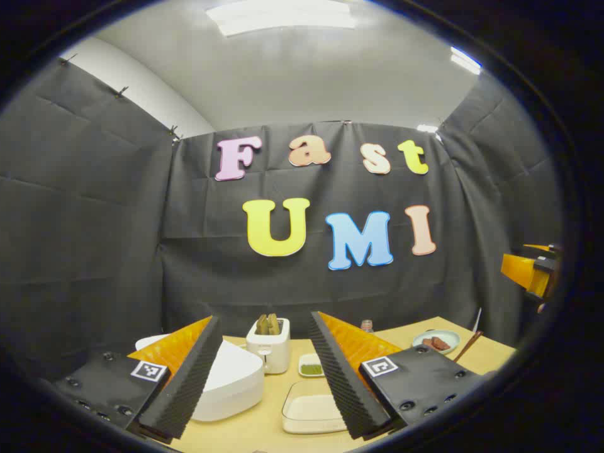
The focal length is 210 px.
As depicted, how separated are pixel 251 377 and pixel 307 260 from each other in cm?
72.5

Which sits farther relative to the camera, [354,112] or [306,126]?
[354,112]

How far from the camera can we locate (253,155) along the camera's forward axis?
1.201 meters

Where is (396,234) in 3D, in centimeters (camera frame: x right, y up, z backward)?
(52.8, -4.6, -102.6)

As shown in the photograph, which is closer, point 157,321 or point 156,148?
point 157,321

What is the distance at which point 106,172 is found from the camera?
626mm

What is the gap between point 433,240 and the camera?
3.297 ft

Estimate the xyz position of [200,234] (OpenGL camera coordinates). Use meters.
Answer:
(-0.580, -0.055, -1.046)

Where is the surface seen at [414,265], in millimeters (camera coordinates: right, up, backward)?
(642, -234, -980)

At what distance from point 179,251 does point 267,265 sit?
1.787 ft

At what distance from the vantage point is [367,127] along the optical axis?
1.209 metres

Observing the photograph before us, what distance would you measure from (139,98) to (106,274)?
211.1 cm

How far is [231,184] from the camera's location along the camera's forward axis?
1.144 m

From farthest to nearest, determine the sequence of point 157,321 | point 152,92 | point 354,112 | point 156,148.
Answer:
point 354,112 > point 152,92 > point 156,148 > point 157,321

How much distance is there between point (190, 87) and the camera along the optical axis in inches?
74.44

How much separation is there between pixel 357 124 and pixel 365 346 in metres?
1.479

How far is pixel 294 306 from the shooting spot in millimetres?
945

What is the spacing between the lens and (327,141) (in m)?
1.182

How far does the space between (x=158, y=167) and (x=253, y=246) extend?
3.100 ft

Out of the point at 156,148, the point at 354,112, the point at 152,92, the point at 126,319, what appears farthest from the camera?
the point at 354,112

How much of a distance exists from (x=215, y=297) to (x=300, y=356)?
57.8 cm

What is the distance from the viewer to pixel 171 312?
90.7 cm

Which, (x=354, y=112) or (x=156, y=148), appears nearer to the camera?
(x=156, y=148)
